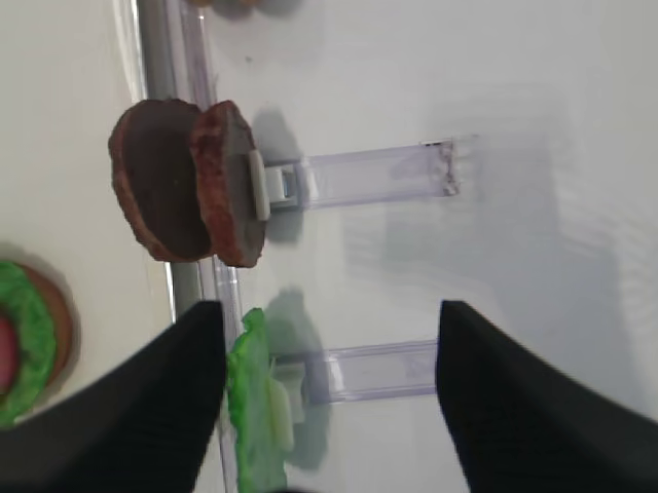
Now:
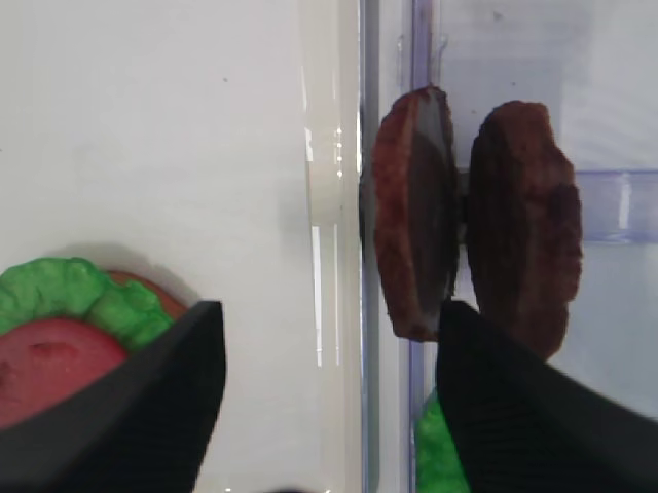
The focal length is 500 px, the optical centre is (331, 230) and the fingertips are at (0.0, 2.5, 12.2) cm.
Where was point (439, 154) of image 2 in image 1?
[181, 136]
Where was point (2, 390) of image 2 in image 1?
out of view
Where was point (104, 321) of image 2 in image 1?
out of view
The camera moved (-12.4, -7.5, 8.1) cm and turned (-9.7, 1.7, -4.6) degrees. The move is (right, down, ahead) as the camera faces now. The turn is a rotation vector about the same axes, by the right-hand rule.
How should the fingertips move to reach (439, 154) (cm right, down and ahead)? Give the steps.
Same point in image 1: (181, 136)
Lens distortion: small
With the camera's turn undone = (181, 136) rotated by (9.7, -1.7, 4.6) degrees = (169, 30)
Parallax in x = 169 − 439 = -270 px
Pixels from centre = 169 − 331 = -162 px
Depth = (focal length × move right − pixels from centre × move ahead) ÷ parallax = (500 × (-12.4) − (-162) × 8.1) ÷ (-270) = (-6200 − (-1312.2)) ÷ (-270) = -4887.8 ÷ (-270) = 18.1 cm
Right of the camera = (x − centre x) × depth ÷ focal length = (439 − 331) × 18.1 ÷ 500 = 3.9 cm
Down from the camera = (y − centre y) × depth ÷ focal length = (154 − 230) × 18.1 ÷ 500 = -2.8 cm
From the fingertips = (right, down, depth) − fingertips = (3.9, -2.8, 18.1) − (0.0, 2.5, 12.2) = (3.9, -5.3, 5.9) cm
Between the fingers? no
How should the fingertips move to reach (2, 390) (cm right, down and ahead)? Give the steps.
Same point in image 1: out of view, so can't triangulate
Estimated depth ≈ 23.2 cm
Right of the camera ≈ -15.1 cm
Down from the camera ≈ 7.4 cm
From the fingertips = (right, down, depth) − fingertips = (-15.1, 7.4, 23.2) − (0.0, 2.5, 12.2) = (-15.1, 4.9, 11.0) cm
Between the fingers? no
